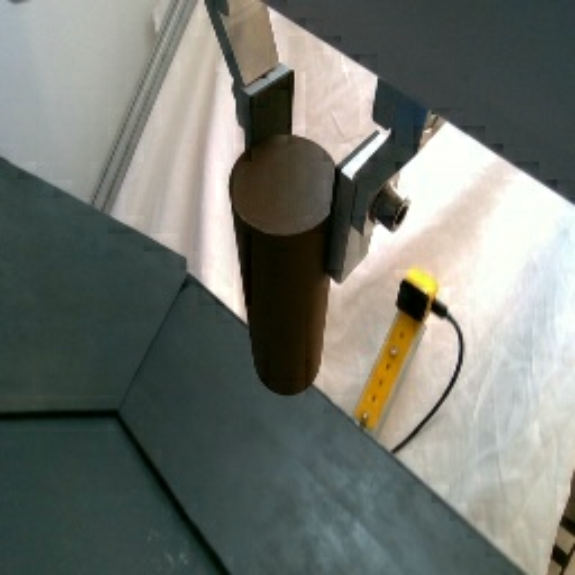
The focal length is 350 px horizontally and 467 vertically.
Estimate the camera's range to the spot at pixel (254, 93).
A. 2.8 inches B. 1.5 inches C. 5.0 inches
C.

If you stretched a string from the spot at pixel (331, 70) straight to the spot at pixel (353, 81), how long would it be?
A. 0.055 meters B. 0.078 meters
A.

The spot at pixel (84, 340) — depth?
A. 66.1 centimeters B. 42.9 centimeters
B.

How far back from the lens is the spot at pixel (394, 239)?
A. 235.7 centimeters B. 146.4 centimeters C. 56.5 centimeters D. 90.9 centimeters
C.

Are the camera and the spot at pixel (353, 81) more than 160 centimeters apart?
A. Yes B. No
B.

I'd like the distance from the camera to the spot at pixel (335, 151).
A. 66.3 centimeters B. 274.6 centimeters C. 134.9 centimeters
A.

